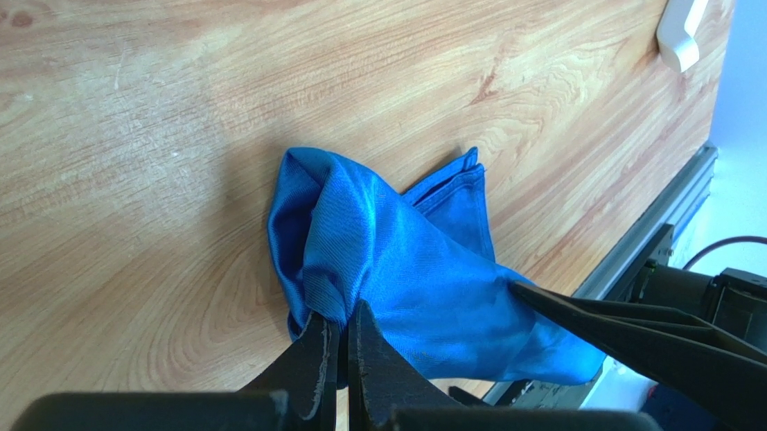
the napkin at pixel (386, 260) L/R ... Right.
tool tip to the napkin at pixel (386, 260) along axis ... 23 mm.
